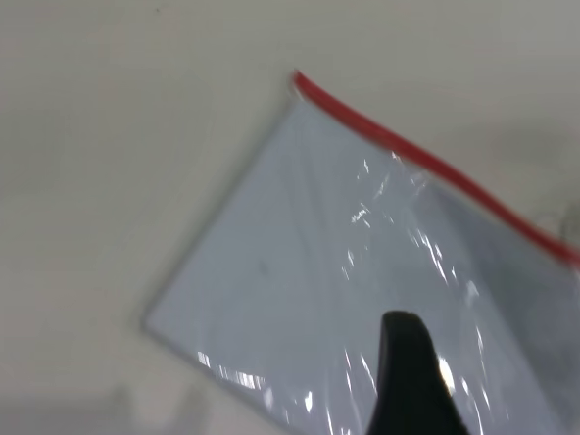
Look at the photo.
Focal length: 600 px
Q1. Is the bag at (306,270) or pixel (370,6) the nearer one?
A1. bag at (306,270)

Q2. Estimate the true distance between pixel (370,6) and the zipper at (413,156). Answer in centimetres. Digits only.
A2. 14.0

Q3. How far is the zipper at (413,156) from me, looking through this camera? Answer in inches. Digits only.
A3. 19.2

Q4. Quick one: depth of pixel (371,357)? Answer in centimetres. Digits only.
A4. 43.4

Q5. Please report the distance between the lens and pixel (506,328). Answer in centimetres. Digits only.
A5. 46.2

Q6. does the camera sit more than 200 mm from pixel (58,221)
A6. yes

